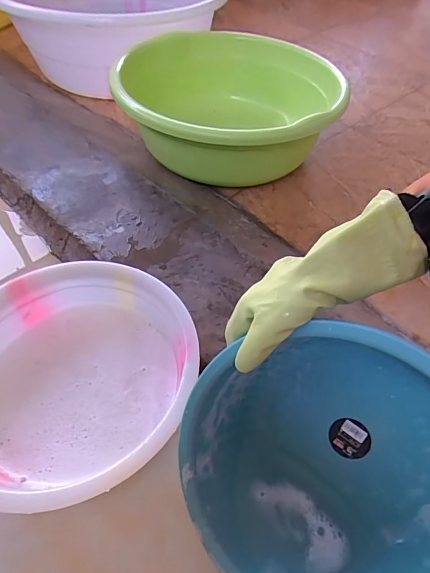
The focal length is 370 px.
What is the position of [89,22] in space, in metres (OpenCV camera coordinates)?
(-0.332, -0.705, 1.031)

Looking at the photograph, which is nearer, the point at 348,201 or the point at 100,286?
the point at 100,286

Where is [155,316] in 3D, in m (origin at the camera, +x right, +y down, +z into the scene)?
(-0.095, 0.049, 0.612)

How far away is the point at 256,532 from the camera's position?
0.448 m

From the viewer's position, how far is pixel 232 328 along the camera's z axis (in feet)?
1.343

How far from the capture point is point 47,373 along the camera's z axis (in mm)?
587

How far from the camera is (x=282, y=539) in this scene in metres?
0.448

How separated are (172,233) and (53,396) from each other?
38.6cm

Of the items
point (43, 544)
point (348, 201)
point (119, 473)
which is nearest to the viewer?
point (119, 473)

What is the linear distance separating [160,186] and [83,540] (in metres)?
0.709

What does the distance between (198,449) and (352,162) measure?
963 mm

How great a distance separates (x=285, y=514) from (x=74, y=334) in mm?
410

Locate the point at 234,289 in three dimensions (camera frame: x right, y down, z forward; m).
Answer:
(0.037, 0.007, 0.697)

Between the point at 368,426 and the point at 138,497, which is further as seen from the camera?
the point at 138,497

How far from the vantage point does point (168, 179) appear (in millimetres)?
950

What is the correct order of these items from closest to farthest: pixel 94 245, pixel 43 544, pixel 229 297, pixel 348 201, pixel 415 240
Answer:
1. pixel 415 240
2. pixel 43 544
3. pixel 229 297
4. pixel 94 245
5. pixel 348 201

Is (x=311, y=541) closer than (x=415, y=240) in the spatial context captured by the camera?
No

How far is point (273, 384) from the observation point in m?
0.517

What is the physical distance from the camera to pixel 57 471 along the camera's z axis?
0.500 metres

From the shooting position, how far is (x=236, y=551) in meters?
0.431

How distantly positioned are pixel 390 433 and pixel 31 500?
0.417m

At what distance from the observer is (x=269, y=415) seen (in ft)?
1.699

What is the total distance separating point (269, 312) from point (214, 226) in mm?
483
